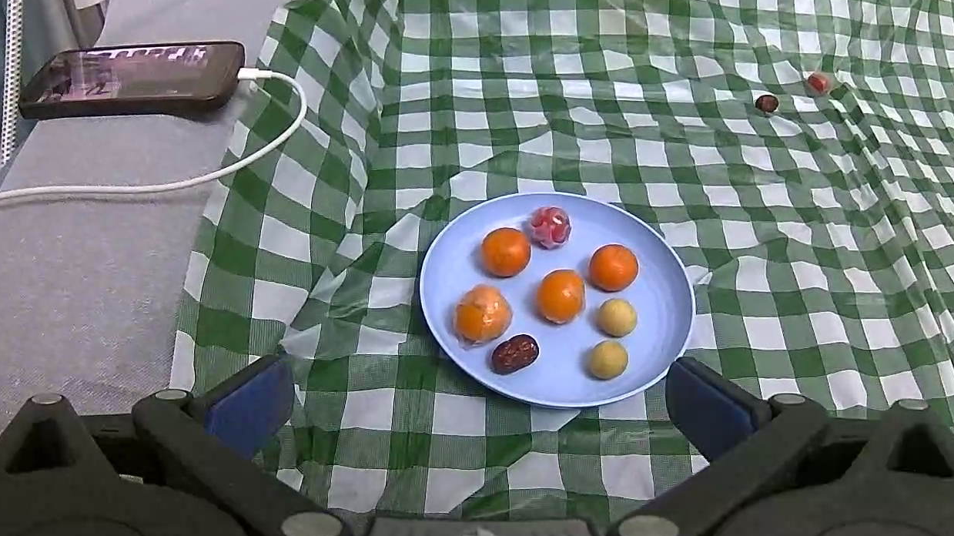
Measured in real life, the narrower of the blue plate seen at (661, 293) and the large orange seen at (507, 248) is the large orange.
Moving the blue plate seen at (661, 293) over to the date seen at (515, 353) requires a horizontal shift in the frame to the left.
The photo shows the large orange seen at (507, 248), relative to the blue plate seen at (661, 293), on the left.
The date is the target; the vertical direction the large orange seen at (507, 248) needs to travel in the image is down.
